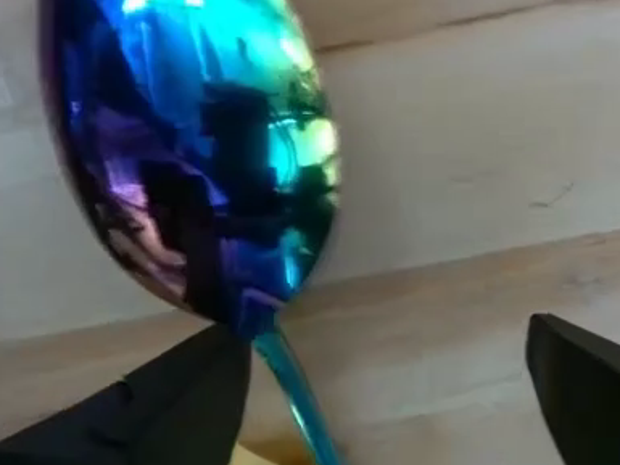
How far off is the iridescent spoon at 197,140 from whoever took this picture, in cm? -> approx. 7.1 centimeters
i need the depth for pixel 165,39
(Unit: cm) -> approx. 6.7 centimeters
From the camera, how far is pixel 527,316, in cm? -> approx. 11.5 centimeters
From this vantage point, how far off is pixel 200,31, in cm? -> approx. 6.8 centimeters
Could you check if pixel 377,277 is closer to the camera than 6.4 centimeters? -> no
